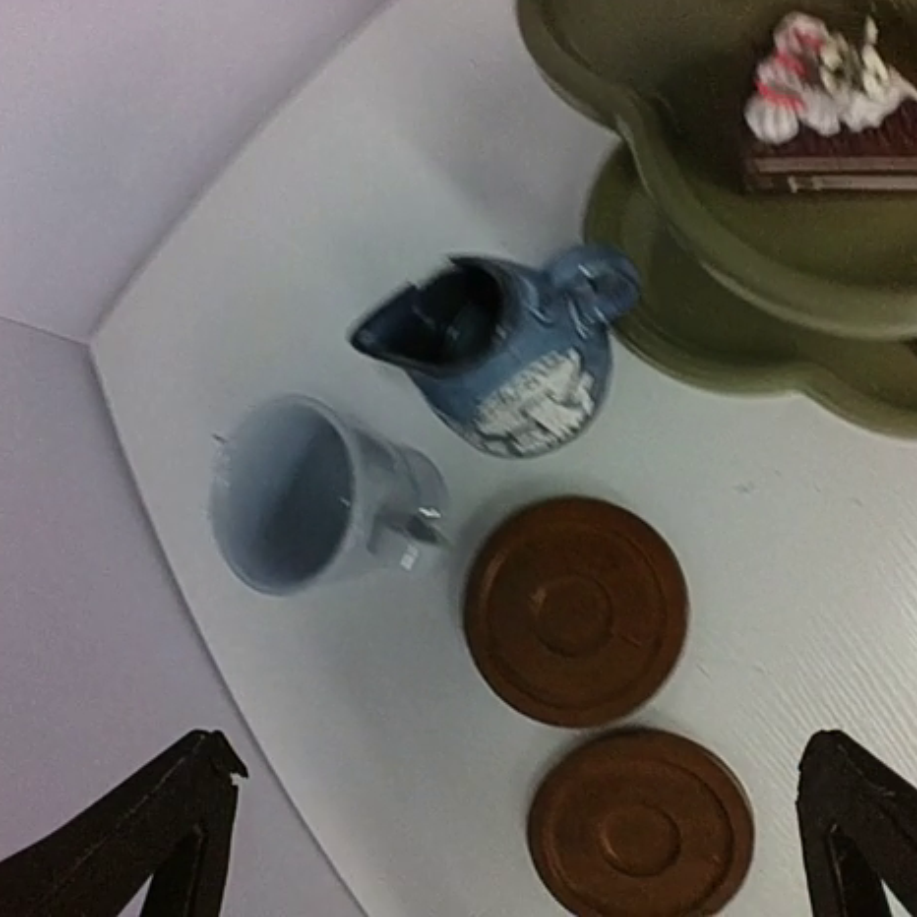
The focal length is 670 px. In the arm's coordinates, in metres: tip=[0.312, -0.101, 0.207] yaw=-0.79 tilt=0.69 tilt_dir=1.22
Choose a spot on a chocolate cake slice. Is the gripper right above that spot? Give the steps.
Chocolate cake slice: pixel (799, 168)
Where the gripper would land: (672, 626)
Error right in the picture ~ 0.057 m
Error up in the picture ~ 0.140 m
Picture right, in the arm's axes = (cos(yaw), sin(yaw)) = (cos(-0.79), sin(-0.79)) = (0.704, -0.710)
Picture up, in the arm's axes = (-sin(yaw), cos(yaw)) = (0.710, 0.704)
Move = error right * picture right + error up * picture up = 0.057 * (0.704, -0.710) + 0.140 * (0.710, 0.704) = (0.140, 0.058) m
Target = tip + move = (0.312, -0.101) + (0.140, 0.058) = (0.452, -0.043) m
Length of the move = sqrt(0.140**2 + 0.058**2) = 0.152 m
Lined up (within 0.02 m)? 0.152 >= 0.02, so no
